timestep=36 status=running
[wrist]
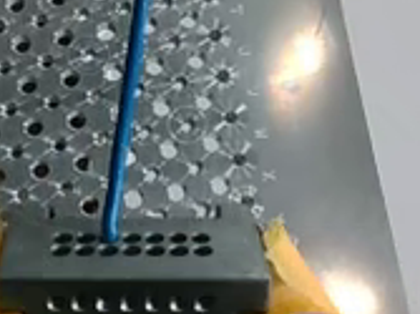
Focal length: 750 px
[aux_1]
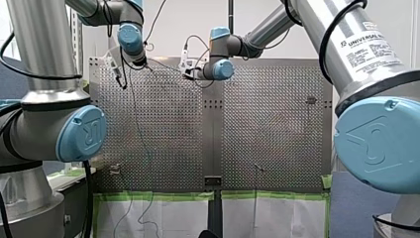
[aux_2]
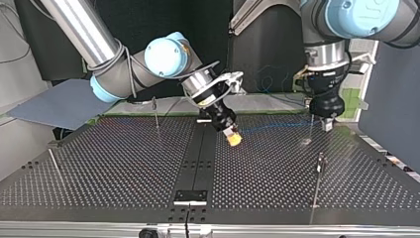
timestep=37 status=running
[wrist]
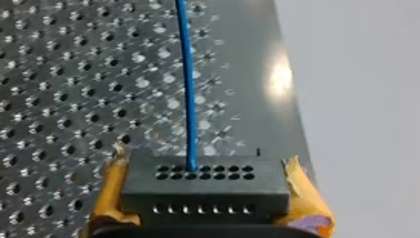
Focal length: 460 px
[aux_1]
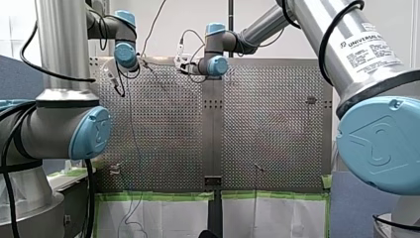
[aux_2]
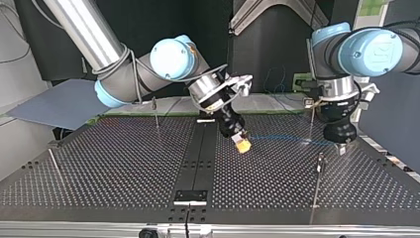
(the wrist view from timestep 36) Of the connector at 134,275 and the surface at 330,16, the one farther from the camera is the surface at 330,16.
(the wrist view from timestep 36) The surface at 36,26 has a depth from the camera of 34.6 cm.
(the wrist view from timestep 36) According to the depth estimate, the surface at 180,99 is 35.0 cm from the camera.
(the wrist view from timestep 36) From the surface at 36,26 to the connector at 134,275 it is 26.0 cm.
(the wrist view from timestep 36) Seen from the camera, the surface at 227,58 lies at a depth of 35.6 cm.
